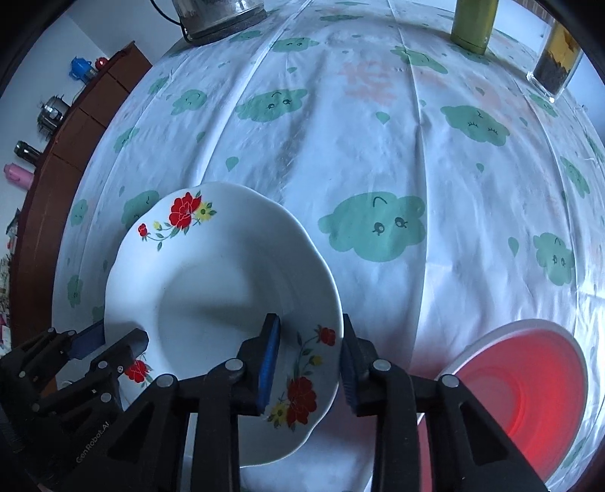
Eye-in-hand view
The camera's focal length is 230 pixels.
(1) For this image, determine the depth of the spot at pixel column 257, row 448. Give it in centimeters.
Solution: 9.1 centimeters
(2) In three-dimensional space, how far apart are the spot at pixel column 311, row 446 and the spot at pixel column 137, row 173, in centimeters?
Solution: 29.3 centimeters
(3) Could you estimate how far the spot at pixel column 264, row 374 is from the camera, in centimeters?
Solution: 7.5 centimeters
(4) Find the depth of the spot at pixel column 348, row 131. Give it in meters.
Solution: 0.152 meters
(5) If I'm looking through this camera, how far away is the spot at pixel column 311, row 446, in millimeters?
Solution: 113 millimeters
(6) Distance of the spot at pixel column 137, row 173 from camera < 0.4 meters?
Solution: yes
